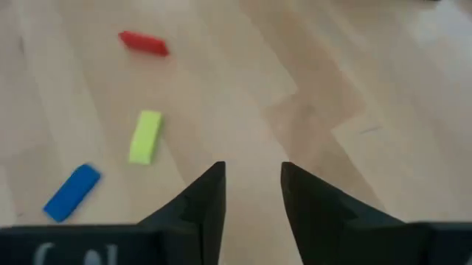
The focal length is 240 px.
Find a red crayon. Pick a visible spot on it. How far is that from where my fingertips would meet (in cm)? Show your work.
Where the fingertips would meet: at (258, 172), depth ≈ 10.9 cm
Red crayon: at (143, 43), depth ≈ 24.6 cm
Forward = object depth - fingertip depth = 24.6 - 10.9 = 13.7 cm
Right of the fingertips ≈ -10.5 cm
Down from the fingertips ≈ -10.9 cm
Total distance = sqrt(forward^2 + right^2 + down^2) = sqrt(13.7^2 + (-10.5)^2 + (-10.9)^2) = 20.4 cm
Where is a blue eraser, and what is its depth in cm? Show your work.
Pixel: (71, 191)
Edges: (62, 184), (82, 200)
Apparent size = sqrt((82 - 62)^2 + (200 - 184)^2) = 26 px
Actual size ≈ 2.2 cm
Depth = focal length * actual size / apparent size = 240 * 2.2 / 26 = 20.3 cm
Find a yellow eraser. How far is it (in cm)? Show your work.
Pixel: (145, 136)
Edges: (138, 163), (152, 111)
Apparent size = sqrt((152 - 138)^2 + (163 - 111)^2) = 54 px
Actual size ≈ 5.0 cm
Depth = focal length * actual size / apparent size = 240 * 5.0 / 54 = 22.2 cm
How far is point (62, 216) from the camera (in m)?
0.202
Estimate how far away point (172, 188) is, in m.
0.212
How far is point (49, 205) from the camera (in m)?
0.204
